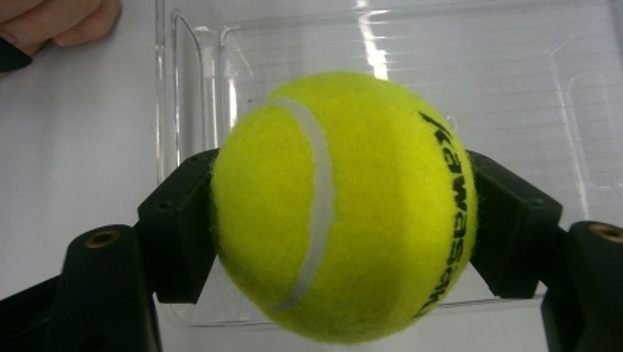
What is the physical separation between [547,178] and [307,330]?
184 mm

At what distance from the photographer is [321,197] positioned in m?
0.066

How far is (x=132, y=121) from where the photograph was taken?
0.196 metres

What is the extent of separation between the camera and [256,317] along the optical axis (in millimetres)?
176

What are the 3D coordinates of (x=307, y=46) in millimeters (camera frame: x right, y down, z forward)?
(-2, -82, 201)

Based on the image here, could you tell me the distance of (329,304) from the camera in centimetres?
6.8

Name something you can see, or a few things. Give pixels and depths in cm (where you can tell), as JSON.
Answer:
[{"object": "yellow tennis ball", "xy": [346, 206], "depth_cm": 6.5}, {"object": "clear plastic tray", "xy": [516, 88]}]

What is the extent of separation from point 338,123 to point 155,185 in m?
0.156

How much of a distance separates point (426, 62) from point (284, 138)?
16.5 cm

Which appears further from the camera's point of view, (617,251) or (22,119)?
(22,119)

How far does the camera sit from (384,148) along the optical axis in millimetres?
67

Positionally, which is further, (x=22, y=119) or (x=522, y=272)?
(x=22, y=119)

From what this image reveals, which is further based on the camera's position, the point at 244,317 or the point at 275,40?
the point at 275,40

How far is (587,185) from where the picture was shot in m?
0.186

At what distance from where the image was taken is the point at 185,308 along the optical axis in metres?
0.177

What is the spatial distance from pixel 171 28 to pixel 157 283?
0.185 meters

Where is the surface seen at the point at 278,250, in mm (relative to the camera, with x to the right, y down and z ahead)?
(-7, 16, 69)

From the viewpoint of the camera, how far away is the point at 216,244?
3.28 inches
